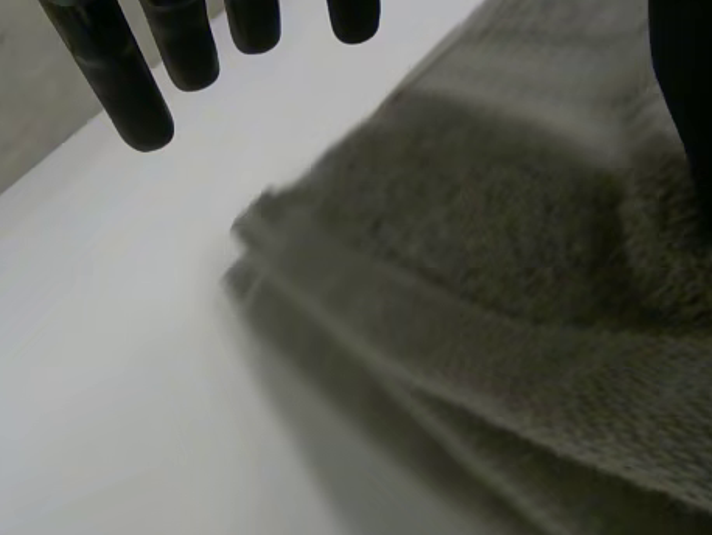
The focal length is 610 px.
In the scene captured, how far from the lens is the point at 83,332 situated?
0.917 ft

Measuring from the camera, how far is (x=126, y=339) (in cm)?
25.3

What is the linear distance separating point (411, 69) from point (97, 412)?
0.677 feet

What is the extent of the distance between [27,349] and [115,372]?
0.09 meters

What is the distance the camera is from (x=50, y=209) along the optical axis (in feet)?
1.54

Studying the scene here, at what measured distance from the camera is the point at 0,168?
573mm

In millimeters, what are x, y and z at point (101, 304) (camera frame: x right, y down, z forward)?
(-120, 17, 290)

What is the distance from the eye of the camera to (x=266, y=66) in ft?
1.44

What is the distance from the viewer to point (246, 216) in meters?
0.28

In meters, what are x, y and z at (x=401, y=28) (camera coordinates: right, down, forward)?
(0.026, -0.137, 0.344)

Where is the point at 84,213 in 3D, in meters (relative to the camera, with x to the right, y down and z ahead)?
(-0.183, -0.036, 0.411)

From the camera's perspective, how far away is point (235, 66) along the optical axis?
1.598 feet

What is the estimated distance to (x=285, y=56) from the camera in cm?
42.9

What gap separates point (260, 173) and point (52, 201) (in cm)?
27.1

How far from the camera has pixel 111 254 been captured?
1.081 ft
